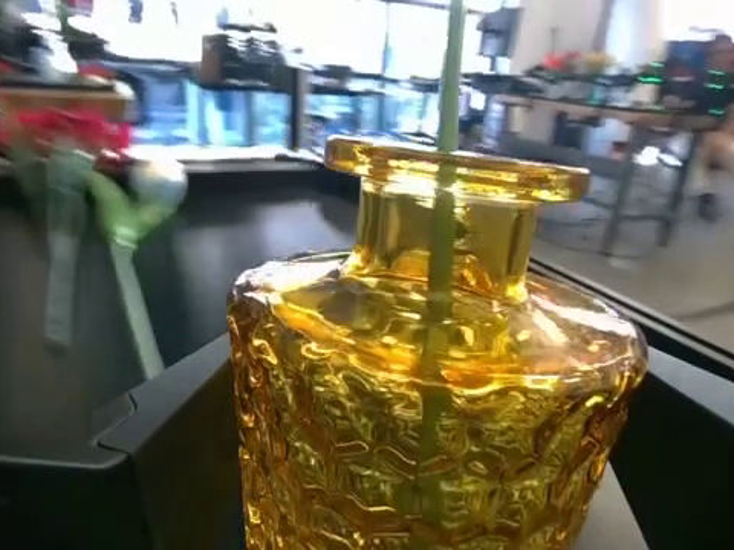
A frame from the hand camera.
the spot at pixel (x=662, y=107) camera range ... 269.1 centimeters
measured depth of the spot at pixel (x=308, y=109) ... 370.7 centimeters
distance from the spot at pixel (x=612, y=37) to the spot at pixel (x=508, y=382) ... 401.4 centimeters
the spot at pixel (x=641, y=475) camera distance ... 8.5 centimeters
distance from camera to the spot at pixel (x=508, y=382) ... 6.8 centimeters
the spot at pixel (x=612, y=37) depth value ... 332.9 centimeters
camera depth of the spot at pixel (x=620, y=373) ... 7.5 centimeters
